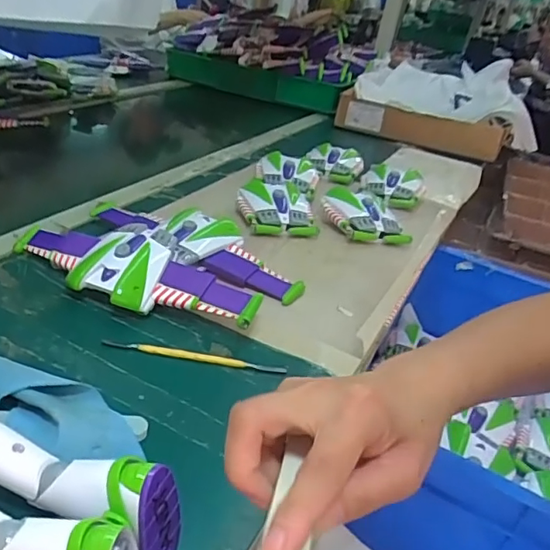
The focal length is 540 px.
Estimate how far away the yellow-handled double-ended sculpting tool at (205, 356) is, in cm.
49.9
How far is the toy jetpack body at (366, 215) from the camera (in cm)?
78.1
